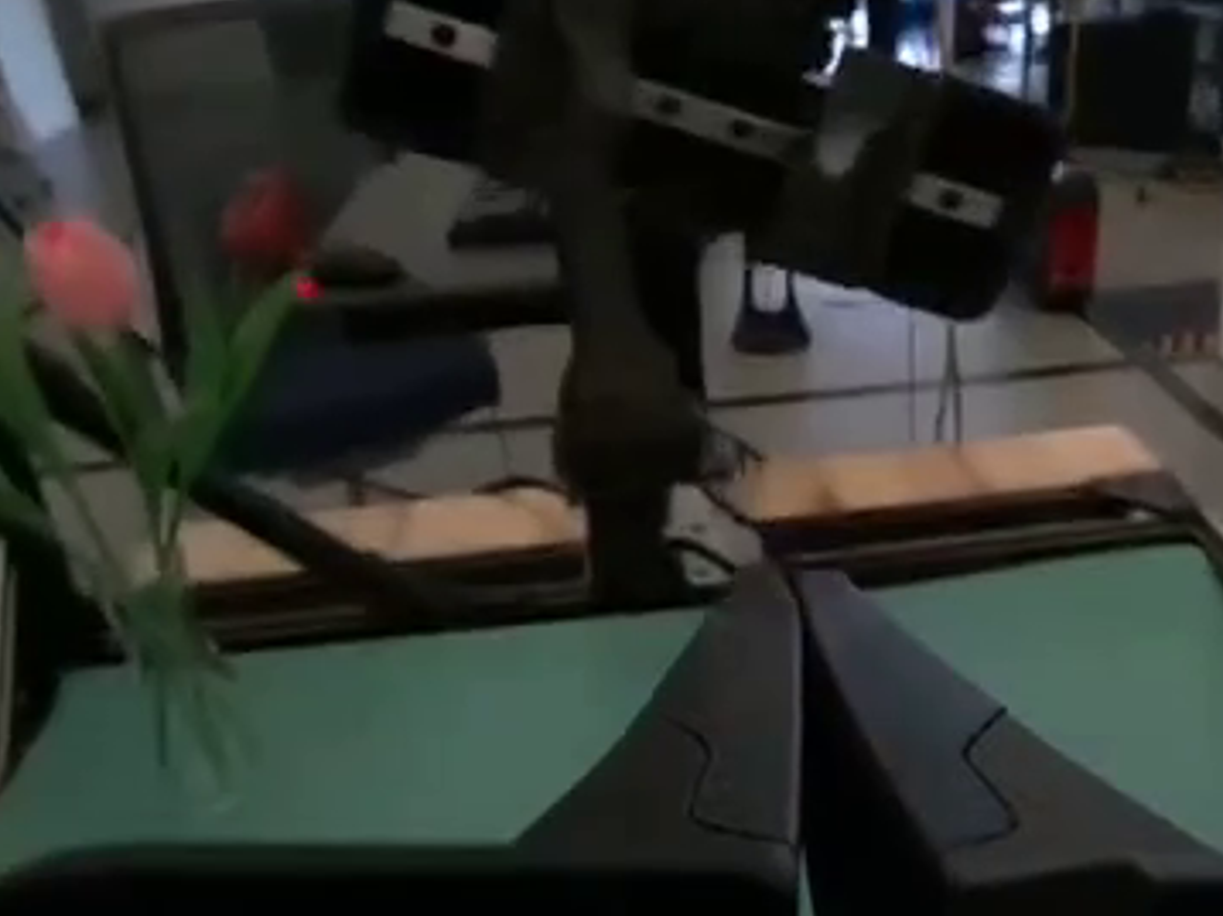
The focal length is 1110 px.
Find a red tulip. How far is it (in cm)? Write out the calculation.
Position in the image: (264, 217)
Endpoints: (246, 187), (286, 267)
Size in pixels = √((286 - 246)² + (267 - 187)²) = 89 px
Physical size ≈ 4.0 cm
Distance = focal length · physical size / size in pixels = 1110 · 4.0 / 89 = 49.9 cm
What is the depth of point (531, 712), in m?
0.615
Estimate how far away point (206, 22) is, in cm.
183.0
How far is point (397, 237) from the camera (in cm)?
124.9
